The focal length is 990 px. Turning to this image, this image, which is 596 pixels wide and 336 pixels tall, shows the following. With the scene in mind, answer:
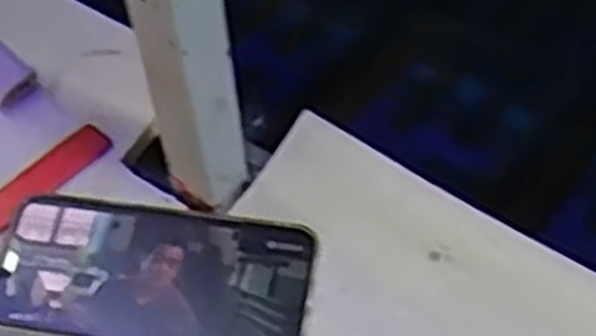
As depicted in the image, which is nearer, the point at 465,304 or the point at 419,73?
the point at 465,304

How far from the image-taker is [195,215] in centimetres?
51.7

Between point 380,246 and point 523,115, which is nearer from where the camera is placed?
point 380,246

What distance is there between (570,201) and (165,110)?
272mm

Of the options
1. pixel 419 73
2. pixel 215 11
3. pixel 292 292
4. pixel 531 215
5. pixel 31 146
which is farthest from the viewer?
pixel 419 73

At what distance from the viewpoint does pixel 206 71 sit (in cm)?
44.8

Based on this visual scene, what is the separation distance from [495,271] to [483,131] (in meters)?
0.164

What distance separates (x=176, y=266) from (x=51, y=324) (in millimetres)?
67

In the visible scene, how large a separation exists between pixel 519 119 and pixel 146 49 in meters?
0.298

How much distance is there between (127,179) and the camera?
1.783 ft

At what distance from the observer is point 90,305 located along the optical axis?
0.489 meters

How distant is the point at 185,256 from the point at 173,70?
0.107 m

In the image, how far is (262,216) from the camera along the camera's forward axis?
1.703ft

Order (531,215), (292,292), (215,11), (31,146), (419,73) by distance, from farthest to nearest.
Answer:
1. (419,73)
2. (531,215)
3. (31,146)
4. (292,292)
5. (215,11)

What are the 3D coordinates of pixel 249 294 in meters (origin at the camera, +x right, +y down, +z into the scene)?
(-0.024, 0.062, 0.489)

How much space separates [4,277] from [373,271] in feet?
0.611

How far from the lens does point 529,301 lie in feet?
1.616

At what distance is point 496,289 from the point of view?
49.7 cm

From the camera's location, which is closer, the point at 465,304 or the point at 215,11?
the point at 215,11

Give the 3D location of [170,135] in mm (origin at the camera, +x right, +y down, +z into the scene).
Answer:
(-63, -16, 489)

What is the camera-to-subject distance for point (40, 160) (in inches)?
21.58

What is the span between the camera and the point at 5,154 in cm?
55.0

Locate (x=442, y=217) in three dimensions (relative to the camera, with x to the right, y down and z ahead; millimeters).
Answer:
(75, 26, 517)
